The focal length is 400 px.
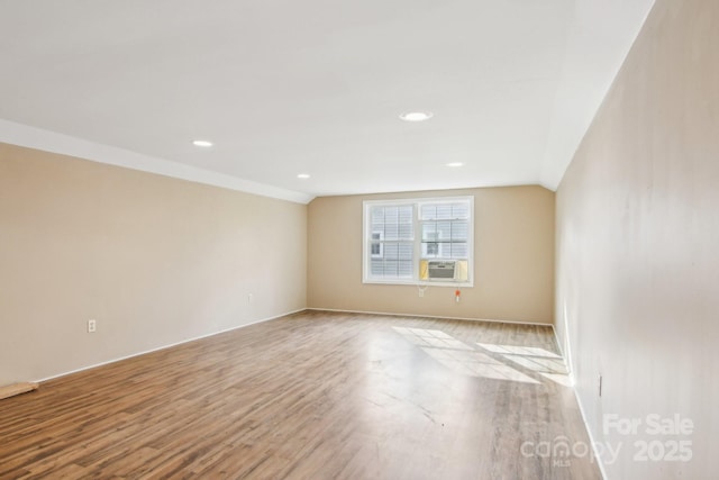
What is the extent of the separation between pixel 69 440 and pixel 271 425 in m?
1.25

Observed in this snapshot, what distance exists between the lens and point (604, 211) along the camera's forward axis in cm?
220

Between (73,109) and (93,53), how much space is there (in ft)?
3.66

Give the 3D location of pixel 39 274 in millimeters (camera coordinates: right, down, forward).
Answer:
(-2896, 316, 3582)

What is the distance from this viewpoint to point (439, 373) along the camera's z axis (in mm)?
3873

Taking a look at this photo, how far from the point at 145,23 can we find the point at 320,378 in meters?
3.06

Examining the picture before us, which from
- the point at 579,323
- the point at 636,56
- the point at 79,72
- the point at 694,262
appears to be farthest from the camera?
the point at 579,323

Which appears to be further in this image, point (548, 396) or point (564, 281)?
point (564, 281)

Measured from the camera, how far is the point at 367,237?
745 centimetres

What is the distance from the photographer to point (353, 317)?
6922 millimetres

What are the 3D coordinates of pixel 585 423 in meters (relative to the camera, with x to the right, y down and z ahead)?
(1.56, 1.27, 2.73)

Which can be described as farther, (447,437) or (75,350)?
(75,350)

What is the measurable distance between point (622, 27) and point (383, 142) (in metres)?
2.25

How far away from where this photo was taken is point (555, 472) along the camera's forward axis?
2.18 meters

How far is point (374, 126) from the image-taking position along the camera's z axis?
3.21 m

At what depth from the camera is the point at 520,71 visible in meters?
2.19

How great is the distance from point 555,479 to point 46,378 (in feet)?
13.7

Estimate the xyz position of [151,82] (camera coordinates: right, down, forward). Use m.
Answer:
(-1.26, -0.95, 2.38)

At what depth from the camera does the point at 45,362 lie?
11.8ft

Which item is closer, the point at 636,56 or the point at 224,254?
the point at 636,56

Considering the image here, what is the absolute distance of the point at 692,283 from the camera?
1.06m

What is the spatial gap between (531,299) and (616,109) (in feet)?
15.7

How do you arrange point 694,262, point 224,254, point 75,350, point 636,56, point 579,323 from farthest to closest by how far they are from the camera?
point 224,254 > point 75,350 > point 579,323 > point 636,56 > point 694,262
